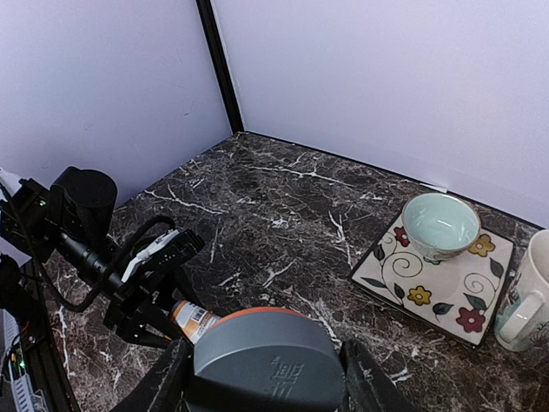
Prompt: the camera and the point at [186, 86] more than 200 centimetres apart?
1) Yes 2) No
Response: 2

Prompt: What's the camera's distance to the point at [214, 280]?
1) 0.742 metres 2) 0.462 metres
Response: 2

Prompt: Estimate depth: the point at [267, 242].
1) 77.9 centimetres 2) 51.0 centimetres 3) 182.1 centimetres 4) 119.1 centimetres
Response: 2

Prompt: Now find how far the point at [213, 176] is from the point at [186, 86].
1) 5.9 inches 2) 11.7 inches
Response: 2

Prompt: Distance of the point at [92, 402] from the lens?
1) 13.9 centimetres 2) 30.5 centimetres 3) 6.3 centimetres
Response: 2

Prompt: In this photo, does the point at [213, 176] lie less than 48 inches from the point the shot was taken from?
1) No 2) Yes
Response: 2

